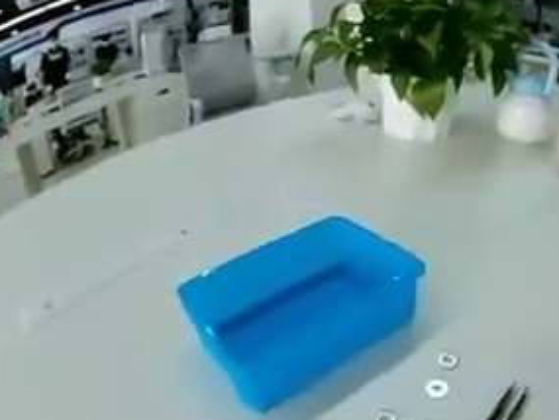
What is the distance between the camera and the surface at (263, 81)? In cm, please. 273.7 cm
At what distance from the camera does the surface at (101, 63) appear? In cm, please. 456.6 cm
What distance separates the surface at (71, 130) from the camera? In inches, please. 156.6 in
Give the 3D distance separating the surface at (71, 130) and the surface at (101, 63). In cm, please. 108.5 cm
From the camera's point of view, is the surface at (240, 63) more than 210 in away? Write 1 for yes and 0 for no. 0
